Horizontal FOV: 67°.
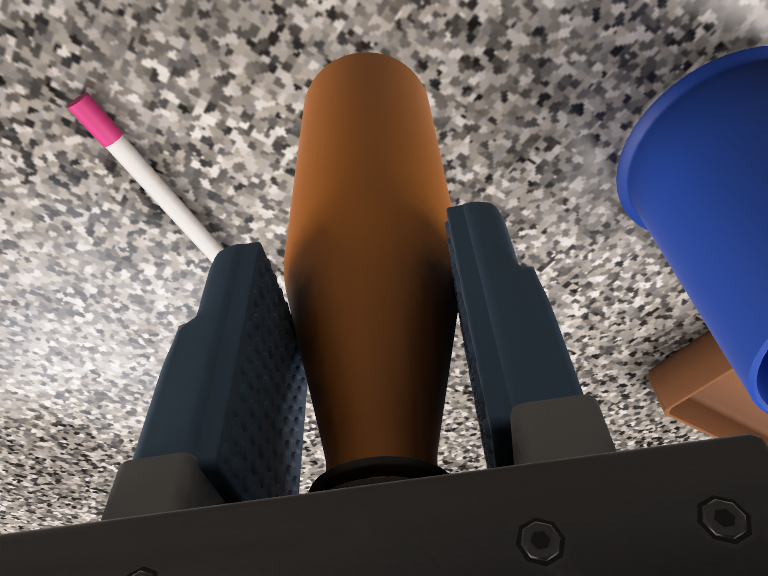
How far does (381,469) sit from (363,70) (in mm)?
129

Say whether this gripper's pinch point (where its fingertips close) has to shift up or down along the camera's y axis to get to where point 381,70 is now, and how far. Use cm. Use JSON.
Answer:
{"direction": "up", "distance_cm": 6.8}

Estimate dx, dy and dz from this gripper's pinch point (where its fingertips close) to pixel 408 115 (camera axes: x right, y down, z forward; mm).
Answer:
(10, -49, 32)

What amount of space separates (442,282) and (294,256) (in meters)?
0.03

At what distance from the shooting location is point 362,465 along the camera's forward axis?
0.301 feet

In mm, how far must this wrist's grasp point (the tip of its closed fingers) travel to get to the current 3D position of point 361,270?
14

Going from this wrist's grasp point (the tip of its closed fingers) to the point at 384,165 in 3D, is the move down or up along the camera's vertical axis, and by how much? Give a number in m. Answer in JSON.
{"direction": "up", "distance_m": 0.030}

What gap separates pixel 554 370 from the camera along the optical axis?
8.2cm

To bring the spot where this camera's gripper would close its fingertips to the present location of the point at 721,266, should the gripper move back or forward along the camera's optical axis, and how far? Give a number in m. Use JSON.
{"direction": "forward", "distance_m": 0.094}

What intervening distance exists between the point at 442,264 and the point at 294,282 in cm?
3.3

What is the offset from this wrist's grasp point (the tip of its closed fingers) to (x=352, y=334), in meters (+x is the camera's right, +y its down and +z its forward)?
(-0.003, 0.008, -0.021)

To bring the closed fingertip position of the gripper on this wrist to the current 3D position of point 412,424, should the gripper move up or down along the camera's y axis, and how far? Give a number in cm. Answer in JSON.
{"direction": "down", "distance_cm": 2.3}

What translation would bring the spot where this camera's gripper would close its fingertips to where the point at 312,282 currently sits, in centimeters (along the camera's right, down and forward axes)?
(-1.2, -0.2, -0.9)

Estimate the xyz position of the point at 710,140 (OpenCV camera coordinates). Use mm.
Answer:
(139, -63, 248)

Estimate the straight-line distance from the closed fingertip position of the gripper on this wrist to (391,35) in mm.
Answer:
163

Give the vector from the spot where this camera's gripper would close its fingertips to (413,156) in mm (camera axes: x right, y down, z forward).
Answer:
(11, -34, 16)

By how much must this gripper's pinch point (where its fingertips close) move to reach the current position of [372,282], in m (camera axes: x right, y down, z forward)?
(0.001, -0.002, -0.016)

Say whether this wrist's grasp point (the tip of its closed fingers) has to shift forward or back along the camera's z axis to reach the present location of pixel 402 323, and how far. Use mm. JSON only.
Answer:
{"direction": "back", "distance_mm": 20}

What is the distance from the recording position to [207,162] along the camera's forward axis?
0.953 ft

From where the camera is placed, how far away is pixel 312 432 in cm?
45.7
